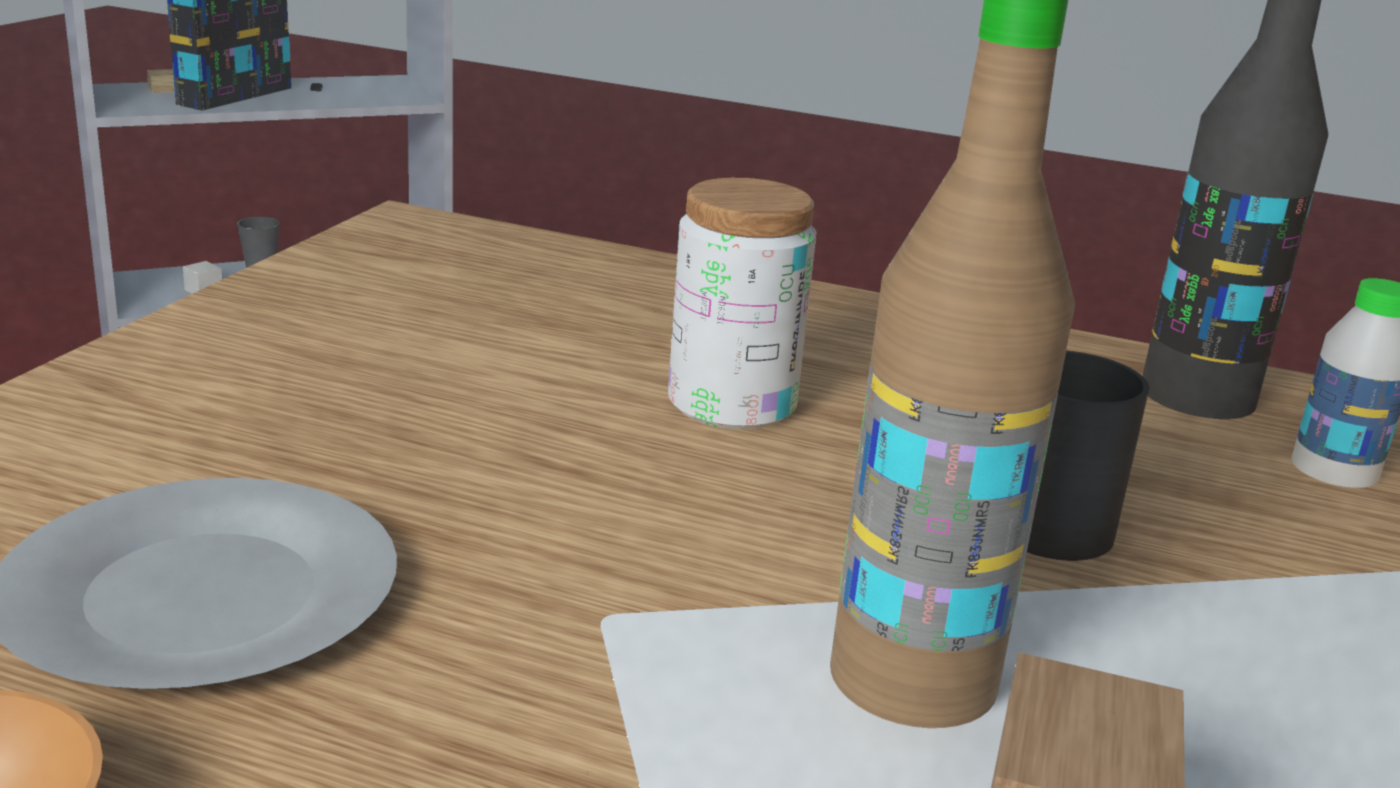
the plate at pixel (192,582) camera distance: 65 centimeters
the plate at pixel (192,582) to the bottle at pixel (1354,392) straight line: 65 centimeters
distance from camera to the bottle at pixel (1354,392): 82 centimeters
